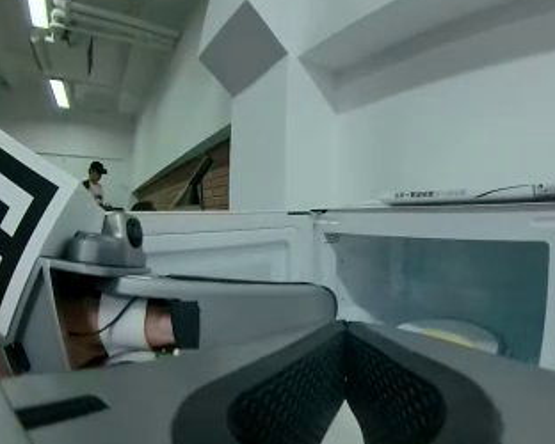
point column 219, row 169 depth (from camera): 168 cm
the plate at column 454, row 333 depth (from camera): 32 cm
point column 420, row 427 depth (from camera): 6 cm
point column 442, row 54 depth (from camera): 50 cm
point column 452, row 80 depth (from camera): 48 cm
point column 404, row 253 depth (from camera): 52 cm
